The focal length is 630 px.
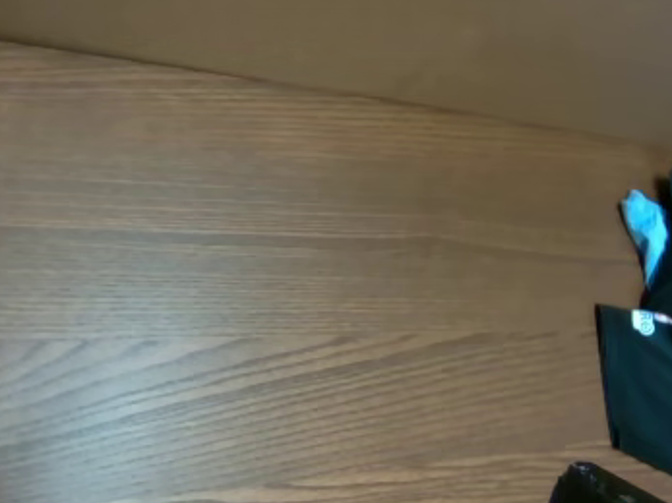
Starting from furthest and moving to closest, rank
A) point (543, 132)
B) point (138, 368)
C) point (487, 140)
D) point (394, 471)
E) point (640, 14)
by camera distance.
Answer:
point (543, 132) → point (487, 140) → point (640, 14) → point (394, 471) → point (138, 368)

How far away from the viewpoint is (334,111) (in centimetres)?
65.7

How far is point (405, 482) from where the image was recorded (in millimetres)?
568

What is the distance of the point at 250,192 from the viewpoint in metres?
0.58

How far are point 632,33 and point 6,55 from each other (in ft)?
1.88

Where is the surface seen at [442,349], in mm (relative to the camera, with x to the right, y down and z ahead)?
(102, 96, 634)

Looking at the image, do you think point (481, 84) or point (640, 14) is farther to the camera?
point (481, 84)

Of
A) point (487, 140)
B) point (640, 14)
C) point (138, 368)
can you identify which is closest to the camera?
point (138, 368)

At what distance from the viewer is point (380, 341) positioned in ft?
1.97

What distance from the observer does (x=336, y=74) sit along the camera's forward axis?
24.81 inches

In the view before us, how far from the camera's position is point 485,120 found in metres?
0.77

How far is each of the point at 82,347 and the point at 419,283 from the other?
0.33m

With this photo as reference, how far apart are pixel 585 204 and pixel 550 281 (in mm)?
134

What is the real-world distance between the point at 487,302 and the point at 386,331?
135 mm

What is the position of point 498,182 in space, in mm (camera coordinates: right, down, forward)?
(183, -78, 747)

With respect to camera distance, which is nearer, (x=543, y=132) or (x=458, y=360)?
(x=458, y=360)

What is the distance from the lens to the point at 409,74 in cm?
65.0

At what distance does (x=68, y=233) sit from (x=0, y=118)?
0.11 metres

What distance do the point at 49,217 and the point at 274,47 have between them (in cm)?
25.1

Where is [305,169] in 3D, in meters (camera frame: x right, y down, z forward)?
(-0.032, -0.080, 0.616)

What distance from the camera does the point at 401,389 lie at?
1.956ft

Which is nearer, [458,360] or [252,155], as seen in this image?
[252,155]

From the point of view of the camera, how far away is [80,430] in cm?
44.3
